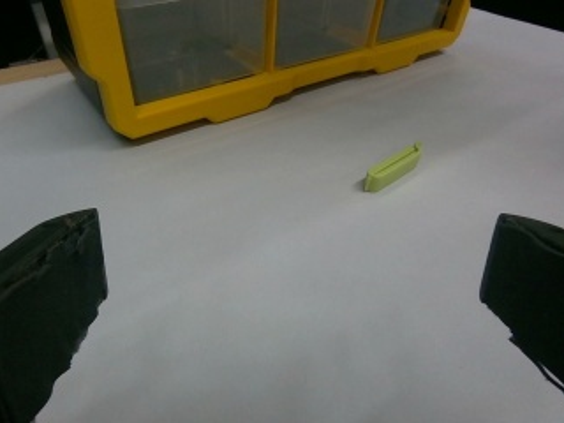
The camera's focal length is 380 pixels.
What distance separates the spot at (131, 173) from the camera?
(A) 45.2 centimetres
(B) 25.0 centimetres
B
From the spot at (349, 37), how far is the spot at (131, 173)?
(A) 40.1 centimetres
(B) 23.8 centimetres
B
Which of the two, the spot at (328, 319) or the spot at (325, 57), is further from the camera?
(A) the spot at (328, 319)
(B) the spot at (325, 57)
B
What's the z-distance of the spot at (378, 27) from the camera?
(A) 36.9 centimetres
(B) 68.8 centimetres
A
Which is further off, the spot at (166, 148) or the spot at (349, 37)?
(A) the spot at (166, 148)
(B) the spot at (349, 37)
B
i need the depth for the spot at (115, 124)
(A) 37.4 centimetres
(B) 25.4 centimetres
B
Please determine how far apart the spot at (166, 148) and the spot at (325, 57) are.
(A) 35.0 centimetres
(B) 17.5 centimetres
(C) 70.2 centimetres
B
